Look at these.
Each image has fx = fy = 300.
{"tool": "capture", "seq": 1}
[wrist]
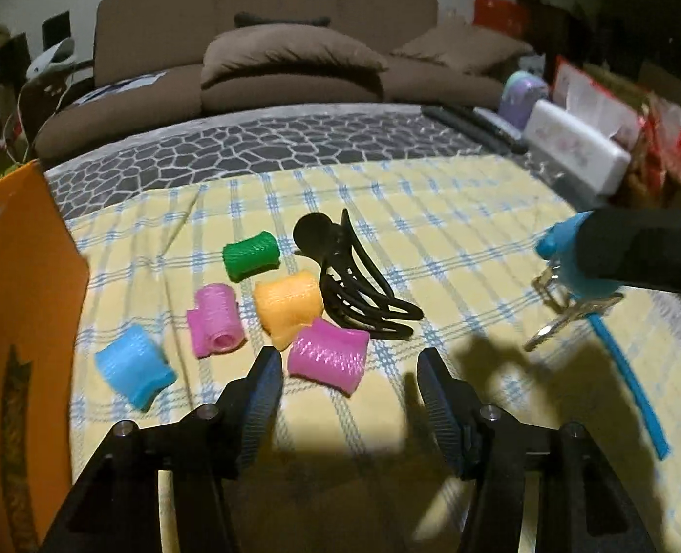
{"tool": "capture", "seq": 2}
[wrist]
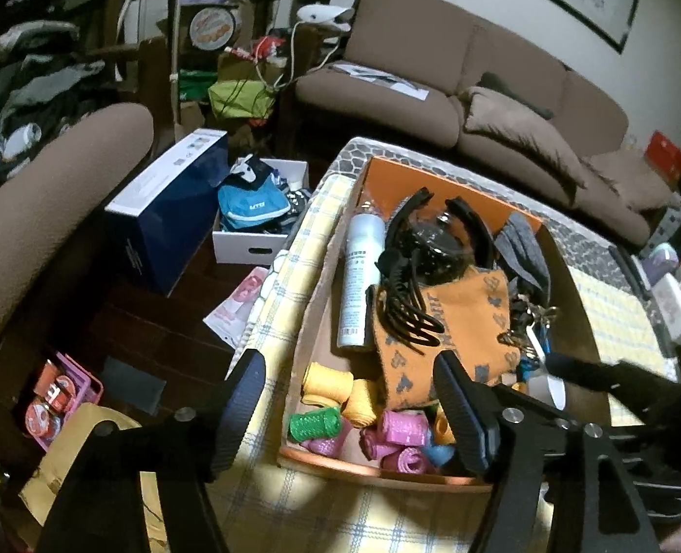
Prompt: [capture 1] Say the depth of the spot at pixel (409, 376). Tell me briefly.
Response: Approximately 137 millimetres.

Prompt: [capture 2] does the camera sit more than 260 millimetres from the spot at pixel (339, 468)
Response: No

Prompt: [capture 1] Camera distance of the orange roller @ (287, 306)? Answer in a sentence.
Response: The camera is 136 millimetres from the orange roller @ (287, 306).

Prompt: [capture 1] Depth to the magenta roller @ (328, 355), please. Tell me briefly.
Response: 123 millimetres.

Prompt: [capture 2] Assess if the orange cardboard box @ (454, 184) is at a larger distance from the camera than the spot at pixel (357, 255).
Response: Yes

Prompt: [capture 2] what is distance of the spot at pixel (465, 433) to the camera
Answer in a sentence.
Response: It's roughly 79 millimetres from the lens.

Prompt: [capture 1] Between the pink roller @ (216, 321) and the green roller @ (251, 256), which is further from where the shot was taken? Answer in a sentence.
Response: It would be the green roller.

